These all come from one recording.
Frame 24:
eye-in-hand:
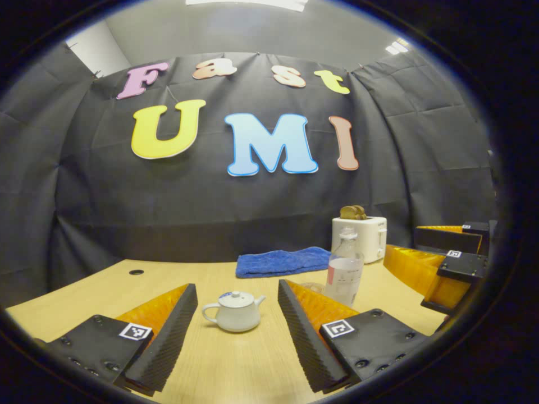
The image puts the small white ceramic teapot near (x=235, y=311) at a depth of 23.1 centimeters.
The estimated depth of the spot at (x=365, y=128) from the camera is 86.9 centimeters.
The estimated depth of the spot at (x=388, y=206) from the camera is 88.6 centimeters.
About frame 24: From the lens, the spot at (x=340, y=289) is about 25.1 centimeters away.
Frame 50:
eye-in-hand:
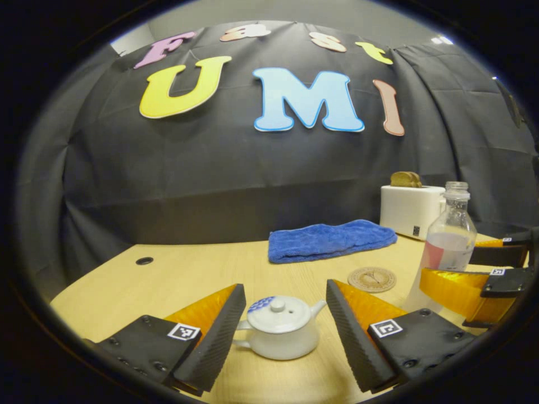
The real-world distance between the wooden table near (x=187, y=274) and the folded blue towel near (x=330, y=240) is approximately 36.8 centimeters.
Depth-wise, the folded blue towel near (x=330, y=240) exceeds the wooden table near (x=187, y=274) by 9.2 centimeters.
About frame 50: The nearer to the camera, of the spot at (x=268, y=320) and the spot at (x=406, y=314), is the spot at (x=406, y=314).
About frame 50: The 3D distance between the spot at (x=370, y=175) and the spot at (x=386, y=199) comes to 11.3 centimeters.
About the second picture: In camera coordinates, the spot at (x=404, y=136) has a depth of 57.1 centimeters.
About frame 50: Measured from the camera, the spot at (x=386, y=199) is 51.9 centimeters away.
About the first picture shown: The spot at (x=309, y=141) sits 76.6 centimeters from the camera.
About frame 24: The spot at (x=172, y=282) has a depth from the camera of 43.4 centimeters.
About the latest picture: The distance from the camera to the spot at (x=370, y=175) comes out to 56.7 centimeters.
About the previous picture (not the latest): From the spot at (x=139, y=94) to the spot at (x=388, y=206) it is 153.5 centimeters.
